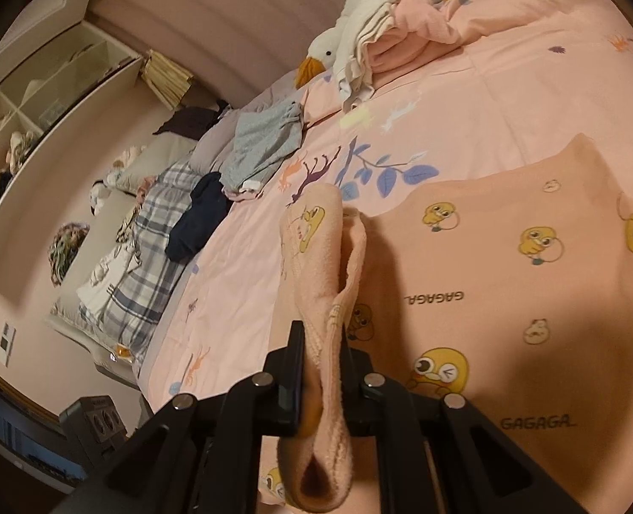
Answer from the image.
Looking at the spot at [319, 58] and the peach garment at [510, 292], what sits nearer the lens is the peach garment at [510, 292].
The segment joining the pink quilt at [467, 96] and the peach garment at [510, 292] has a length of 23.7 centimetres.
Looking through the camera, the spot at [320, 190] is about 16.7 centimetres away.
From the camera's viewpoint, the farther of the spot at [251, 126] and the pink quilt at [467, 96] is the spot at [251, 126].
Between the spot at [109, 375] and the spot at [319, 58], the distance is 130.9 centimetres.
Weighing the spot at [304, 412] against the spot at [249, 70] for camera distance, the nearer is the spot at [304, 412].
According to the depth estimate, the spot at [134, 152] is 110.9 centimetres from the camera.
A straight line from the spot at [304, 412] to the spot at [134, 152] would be 158.1 centimetres long.
